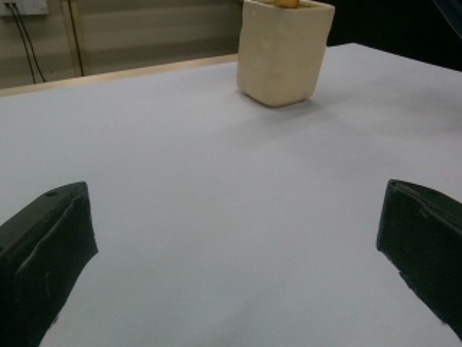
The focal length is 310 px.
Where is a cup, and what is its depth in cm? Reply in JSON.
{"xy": [283, 49], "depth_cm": 33.2}
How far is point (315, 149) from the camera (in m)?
0.305
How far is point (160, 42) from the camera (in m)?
1.586
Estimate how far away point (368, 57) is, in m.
0.587
